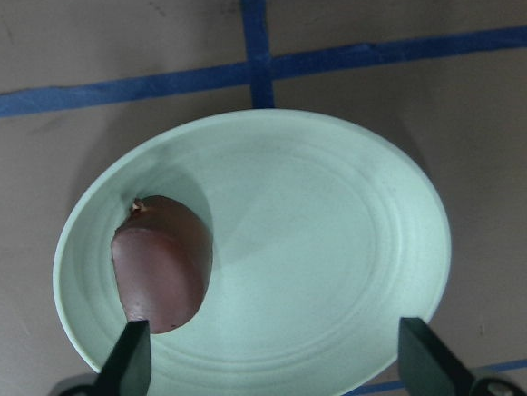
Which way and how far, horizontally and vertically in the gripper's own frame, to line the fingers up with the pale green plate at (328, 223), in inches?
Right 1.4 in / up 1.1 in.
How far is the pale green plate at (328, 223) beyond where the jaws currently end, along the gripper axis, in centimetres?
6.4 cm.
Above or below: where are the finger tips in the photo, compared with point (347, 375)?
Above.
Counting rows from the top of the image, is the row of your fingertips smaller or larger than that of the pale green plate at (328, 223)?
Larger.
